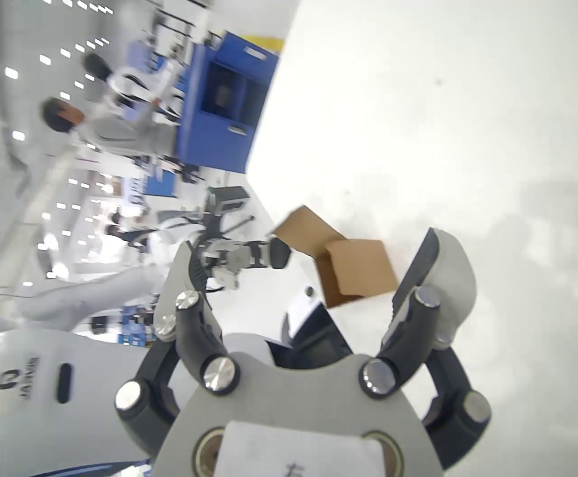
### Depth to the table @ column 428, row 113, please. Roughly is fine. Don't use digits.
Twenty-nine centimetres

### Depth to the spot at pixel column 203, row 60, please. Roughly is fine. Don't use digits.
One hundred one centimetres

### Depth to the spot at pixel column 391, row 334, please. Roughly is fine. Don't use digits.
Seven centimetres

